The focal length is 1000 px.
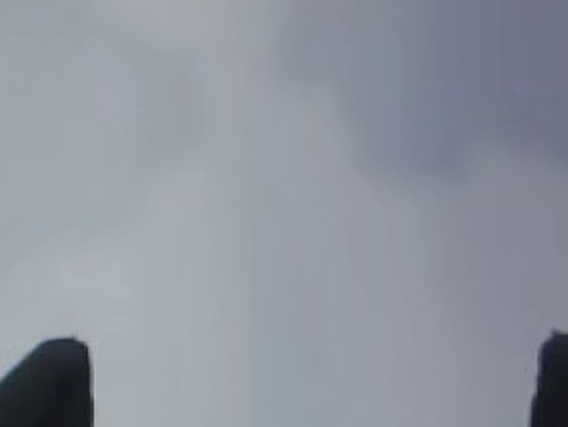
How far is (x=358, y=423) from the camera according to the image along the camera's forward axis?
0.239 m

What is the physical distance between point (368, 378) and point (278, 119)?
0.064 meters

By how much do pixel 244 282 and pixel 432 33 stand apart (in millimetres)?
72

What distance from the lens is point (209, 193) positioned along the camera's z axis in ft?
0.764

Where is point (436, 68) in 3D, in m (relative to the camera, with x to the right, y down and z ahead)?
(0.035, -0.033, 0.229)

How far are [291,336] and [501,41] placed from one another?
3.30 inches

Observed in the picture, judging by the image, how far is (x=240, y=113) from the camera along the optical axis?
23.1cm

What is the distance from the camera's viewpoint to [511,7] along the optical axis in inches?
8.94

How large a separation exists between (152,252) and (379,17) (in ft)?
0.248

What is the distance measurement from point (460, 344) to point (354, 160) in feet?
0.163

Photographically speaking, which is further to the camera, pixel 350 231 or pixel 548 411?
pixel 350 231

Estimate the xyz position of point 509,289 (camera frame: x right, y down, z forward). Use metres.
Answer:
(0.052, 0.017, 0.235)

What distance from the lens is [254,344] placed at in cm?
23.7

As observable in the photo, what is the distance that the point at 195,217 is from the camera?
0.234 metres

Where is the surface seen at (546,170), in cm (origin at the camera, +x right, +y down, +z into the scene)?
(6.1, -1.0, 23.2)

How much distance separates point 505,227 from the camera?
23.3cm

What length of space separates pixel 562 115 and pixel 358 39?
50mm

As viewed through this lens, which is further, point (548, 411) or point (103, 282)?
point (103, 282)

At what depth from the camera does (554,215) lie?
0.233 metres

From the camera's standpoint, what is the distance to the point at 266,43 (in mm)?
229
